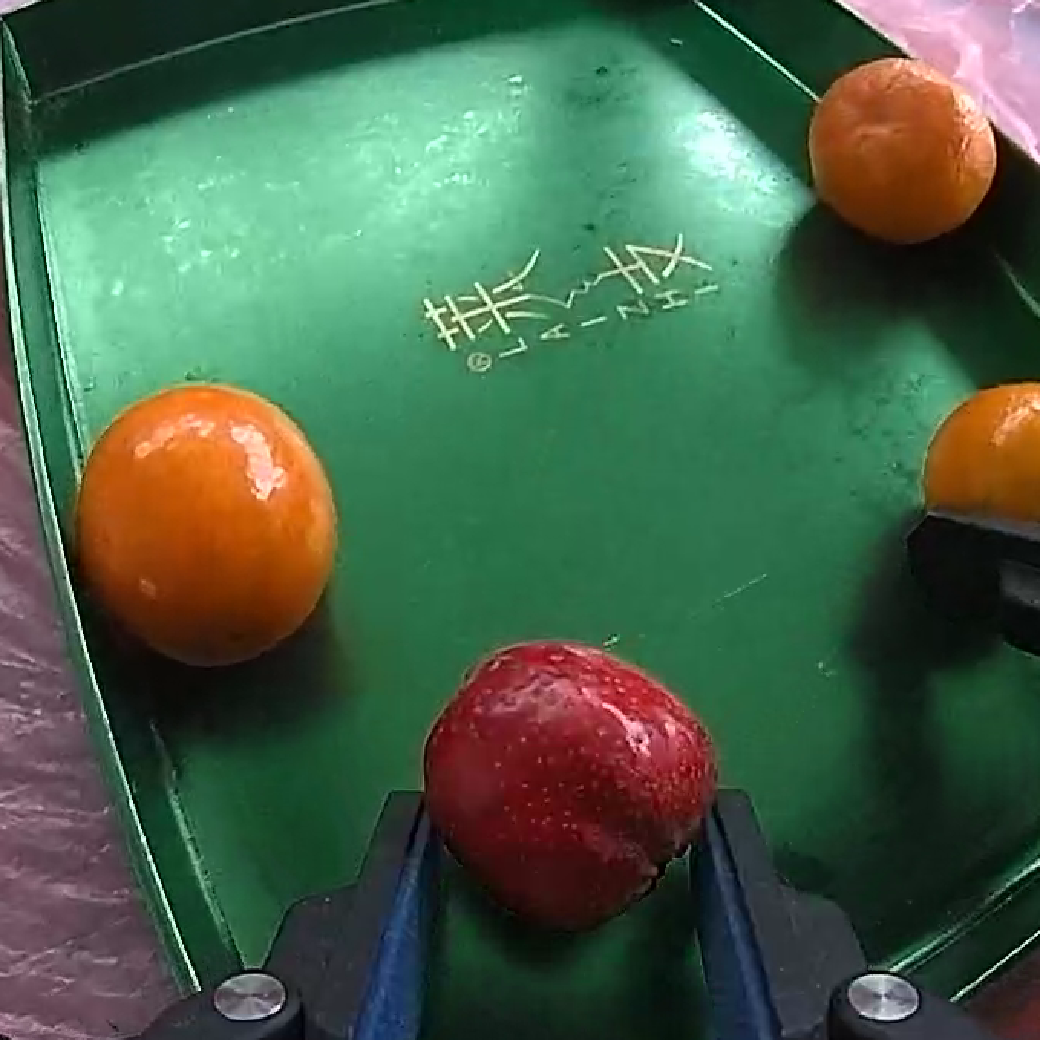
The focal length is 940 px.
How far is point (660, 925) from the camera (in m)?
0.129
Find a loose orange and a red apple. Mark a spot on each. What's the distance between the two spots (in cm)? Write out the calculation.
Loose orange: pixel (204, 524), depth ≈ 12.1 cm
Red apple: pixel (569, 801), depth ≈ 10.4 cm
Offset in the image plane ≈ 5.9 cm
Depth offset = 12.1 − 10.4 = 1.7 cm
Straight-line distance = √(offset in the image plane² + depth offset²) = √(5.9² + 1.7²) = 6.1 cm
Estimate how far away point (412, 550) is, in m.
0.156
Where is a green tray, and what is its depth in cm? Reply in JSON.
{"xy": [398, 189], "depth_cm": 20.3}
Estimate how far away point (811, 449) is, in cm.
17.5
